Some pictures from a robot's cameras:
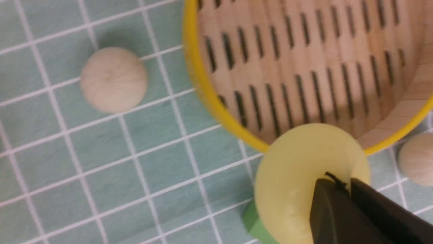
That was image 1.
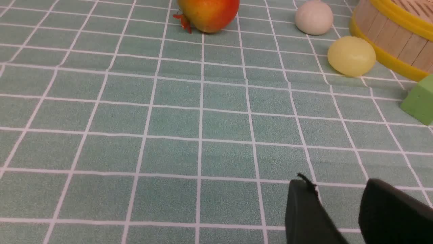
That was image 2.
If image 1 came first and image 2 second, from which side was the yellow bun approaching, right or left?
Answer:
left
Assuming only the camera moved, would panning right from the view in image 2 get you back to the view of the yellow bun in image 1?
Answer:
yes
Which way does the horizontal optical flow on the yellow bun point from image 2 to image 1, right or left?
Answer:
left
